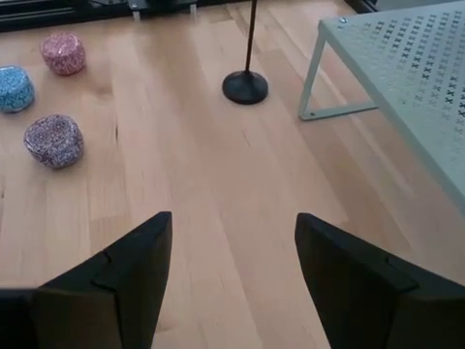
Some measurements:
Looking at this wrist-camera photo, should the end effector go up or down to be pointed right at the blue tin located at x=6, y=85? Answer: up
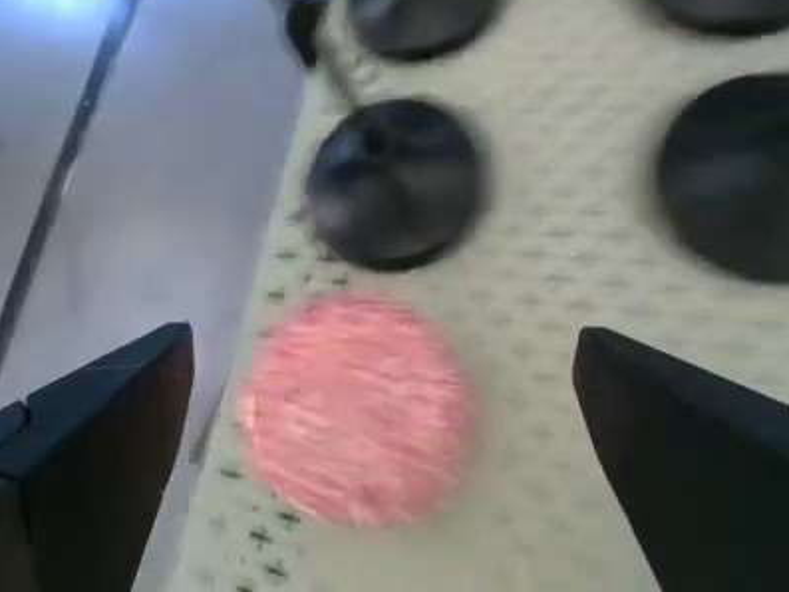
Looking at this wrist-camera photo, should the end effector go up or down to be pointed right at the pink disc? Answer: down
